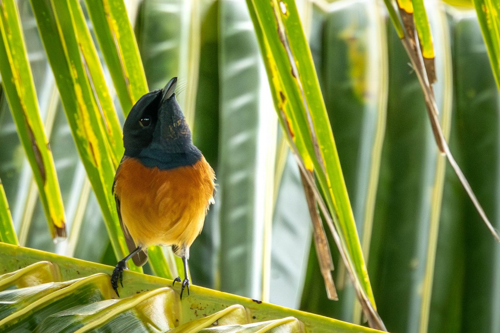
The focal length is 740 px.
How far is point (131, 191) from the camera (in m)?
0.423
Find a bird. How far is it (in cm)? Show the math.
Pixel: (160, 182)
Endpoints: (169, 80), (181, 297)
Size in pixels = sqrt((181 - 169)^2 + (297 - 80)^2) = 217 px
True size: about 12.5 cm
Distance = focal length * true size / size in pixels = 740 * 12.5 / 217 = 42.6 cm
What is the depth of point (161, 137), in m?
0.422
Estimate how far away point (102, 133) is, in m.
0.355
